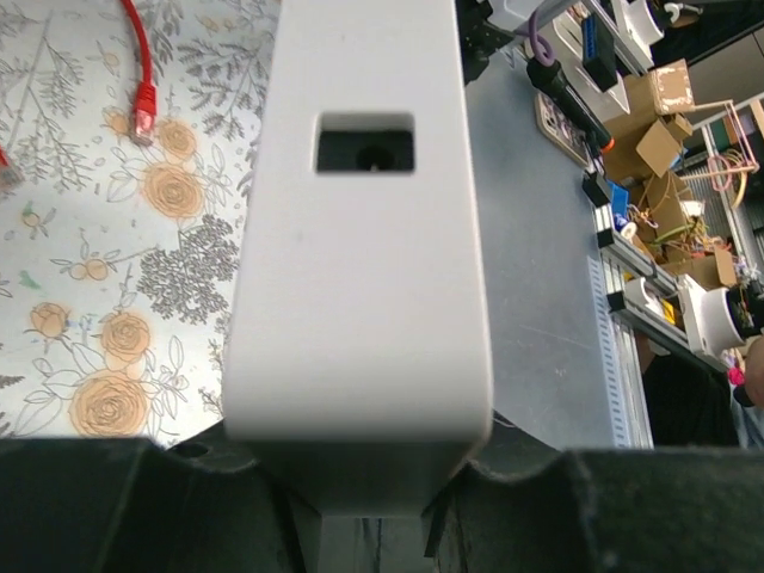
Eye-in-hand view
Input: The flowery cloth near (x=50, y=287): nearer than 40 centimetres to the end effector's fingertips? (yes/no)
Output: Yes.
